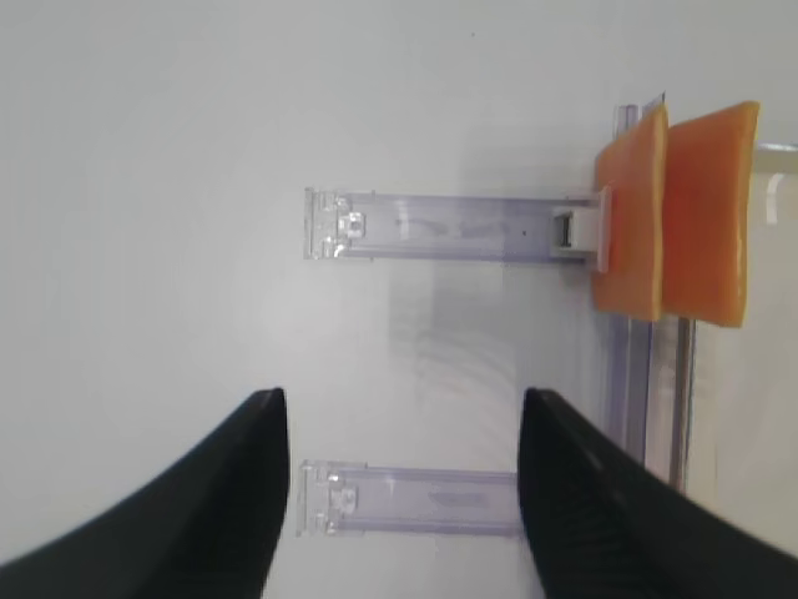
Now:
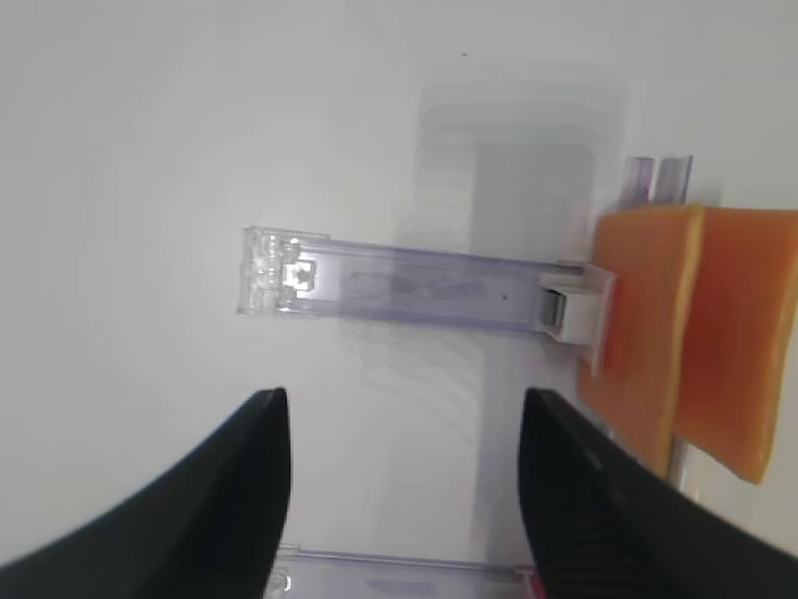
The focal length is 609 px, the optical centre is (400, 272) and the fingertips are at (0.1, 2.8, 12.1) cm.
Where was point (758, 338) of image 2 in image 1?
[723, 212]
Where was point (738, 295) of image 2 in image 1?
[705, 183]
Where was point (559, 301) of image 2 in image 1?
[568, 222]
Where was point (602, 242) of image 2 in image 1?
[600, 173]
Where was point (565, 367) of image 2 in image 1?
[582, 286]
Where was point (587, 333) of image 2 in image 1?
[592, 241]
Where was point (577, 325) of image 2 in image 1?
[584, 235]
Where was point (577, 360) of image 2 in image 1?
[590, 275]
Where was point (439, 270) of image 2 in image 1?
[468, 213]
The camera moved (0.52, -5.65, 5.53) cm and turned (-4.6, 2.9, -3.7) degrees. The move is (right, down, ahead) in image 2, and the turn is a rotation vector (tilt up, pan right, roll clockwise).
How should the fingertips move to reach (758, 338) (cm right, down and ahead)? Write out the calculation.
Same point in image 1: (723, 212)
Lens distortion: small
With the camera's turn undone = (723, 212) rotated by (4.6, -2.9, 3.7) degrees = (692, 184)
Disparity in y = 184 - 338 = -154 px
Pixels from centre = 184 - 272 = -88 px
Depth = (focal length · move down - pixels from centre · move ahead) / disparity = (609 · (-5.65) - (-88) · 5.53) / (-154) = (-3440.85 - (-486.64)) / (-154) = -2954.21 / (-154) = 19.2 cm
Right of the camera = (x - centre x) · depth / focal length = (758 - 400) · 19.2 / 609 = 11.3 cm
Down from the camera = (y - centre y) · depth / focal length = (338 - 272) · 19.2 / 609 = 2.1 cm
Offset = (right, down, depth) - fingertips = (11.3, 2.1, 19.2) - (0.1, 2.8, 12.1) = (11.2, -0.7, 7.1) cm
Would closing now pinch that exact spot? no
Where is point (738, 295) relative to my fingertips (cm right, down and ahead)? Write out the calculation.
Same point in image 1: (705, 183)
Lens distortion: small
With the camera's turn undone = (705, 183) rotated by (4.6, -2.9, 3.7) degrees = (678, 154)
Disparity in y = 154 - 295 = -141 px
Pixels from centre = 154 - 272 = -118 px
Depth = (focal length · move down - pixels from centre · move ahead) / disparity = (609 · (-5.65) - (-118) · 5.53) / (-141) = (-3440.85 - (-652.54)) / (-141) = -2788.31 / (-141) = 19.8 cm
Right of the camera = (x - centre x) · depth / focal length = (738 - 400) · 19.8 / 609 = 11.0 cm
Down from the camera = (y - centre y) · depth / focal length = (295 - 272) · 19.8 / 609 = 0.7 cm
Offset = (right, down, depth) - fingertips = (11.0, 0.7, 19.8) - (0.1, 2.8, 12.1) = (10.9, -2.1, 7.7) cm
Would closing now pinch that exact spot? no
